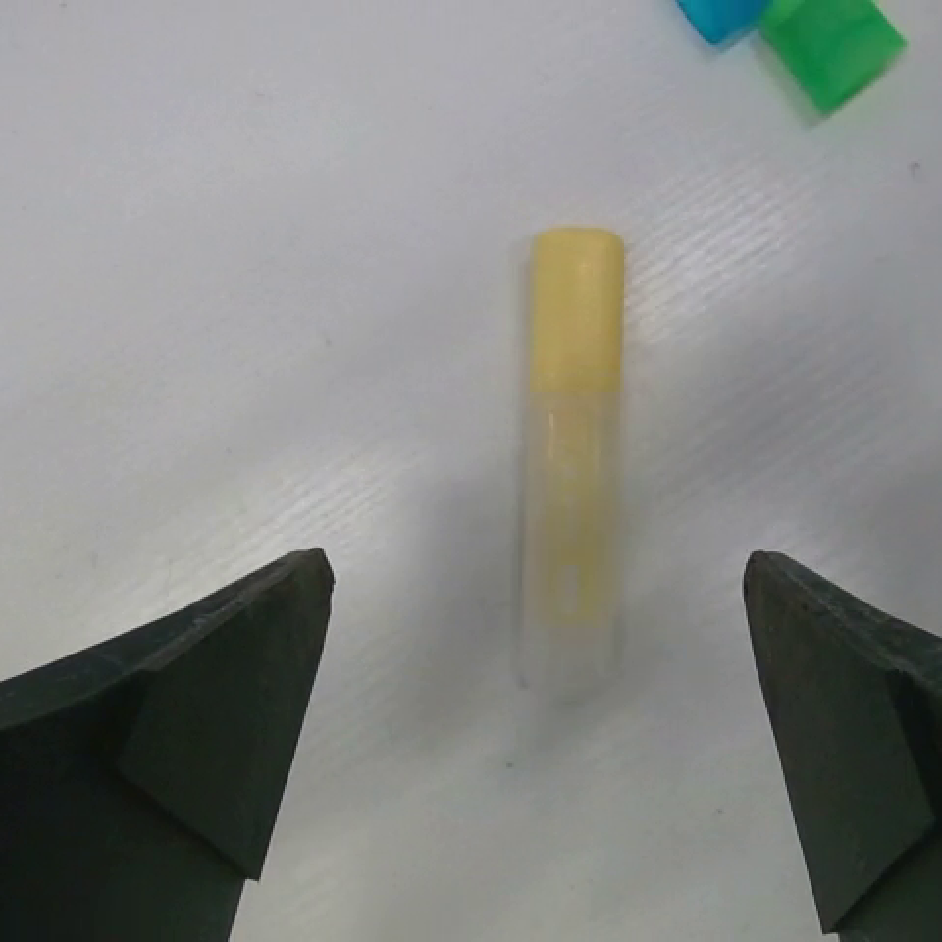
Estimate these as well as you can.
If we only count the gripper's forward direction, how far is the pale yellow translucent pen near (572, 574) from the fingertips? Roughly 2.4 centimetres ahead of the tips.
